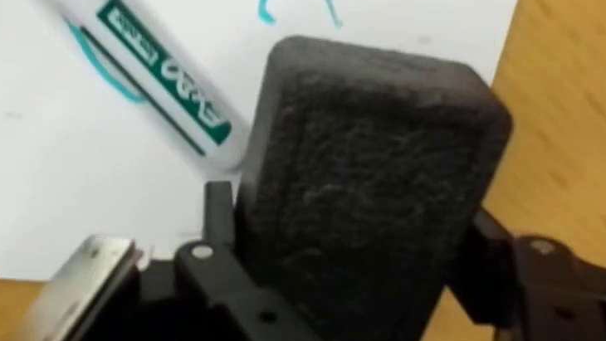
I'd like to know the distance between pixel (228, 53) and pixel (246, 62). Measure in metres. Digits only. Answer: 0.008
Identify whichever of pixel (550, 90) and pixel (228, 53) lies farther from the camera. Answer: pixel (550, 90)
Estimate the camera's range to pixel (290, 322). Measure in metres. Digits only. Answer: 0.094
